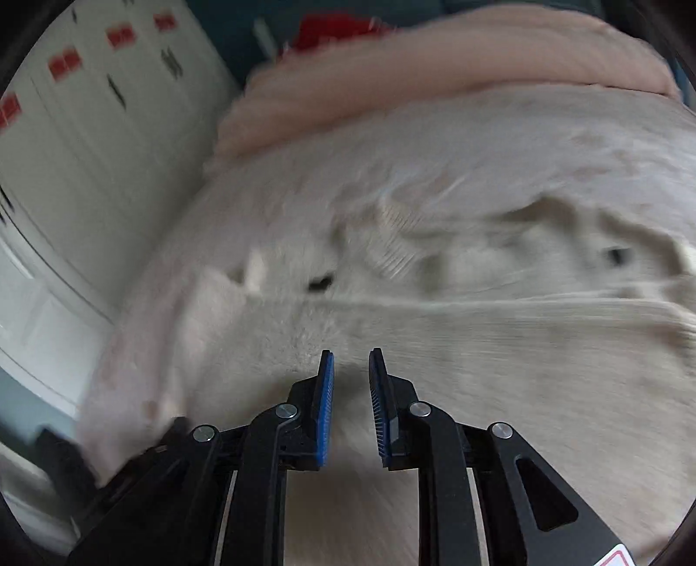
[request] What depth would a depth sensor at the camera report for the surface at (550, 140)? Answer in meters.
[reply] 0.212
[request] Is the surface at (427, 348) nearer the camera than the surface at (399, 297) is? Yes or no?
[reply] yes
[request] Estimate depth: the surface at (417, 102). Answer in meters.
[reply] 0.417
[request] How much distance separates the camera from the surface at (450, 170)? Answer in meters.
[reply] 0.240
